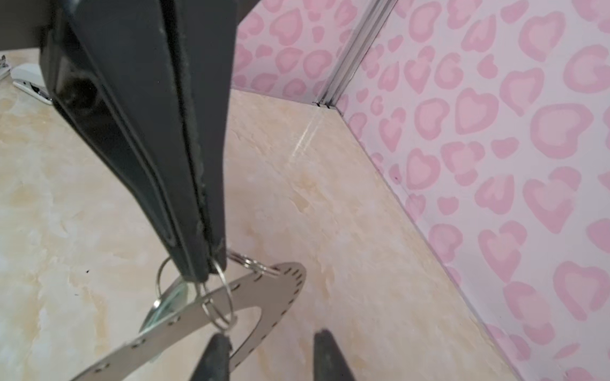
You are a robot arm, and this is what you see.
What's the 3D distance pixel <565, 277> to pixel <140, 137>, in cm? No need to be exact.
around 58 cm
Please compare pixel <417, 299> and pixel <102, 277> and say which is nearer to the camera.
pixel <102, 277>
Distance of pixel <101, 139> from the lens, in cm? No need to be exact.
around 11 cm
Give me the depth of pixel <140, 137>. In cm, please. No need to be exact.
around 9 cm
Estimate the distance between the camera and pixel <44, 304>. In cm, please. No need to be exact.
around 29 cm
how far apart pixel <417, 299> and pixel <44, 304>
In cm, please. No need to be exact.
around 44 cm
